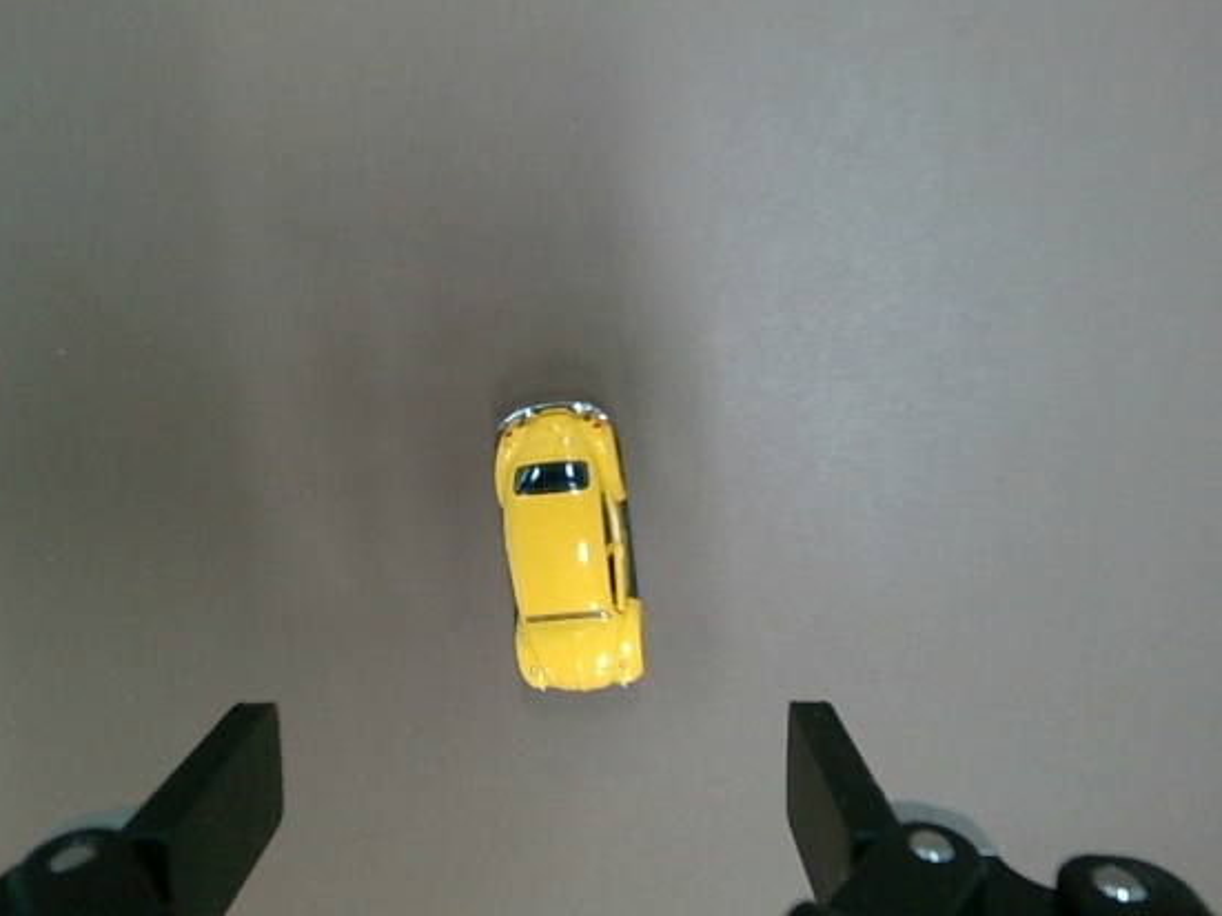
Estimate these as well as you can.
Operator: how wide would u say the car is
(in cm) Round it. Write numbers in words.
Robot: Four centimetres.
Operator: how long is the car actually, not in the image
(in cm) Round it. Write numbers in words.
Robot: Ten centimetres.
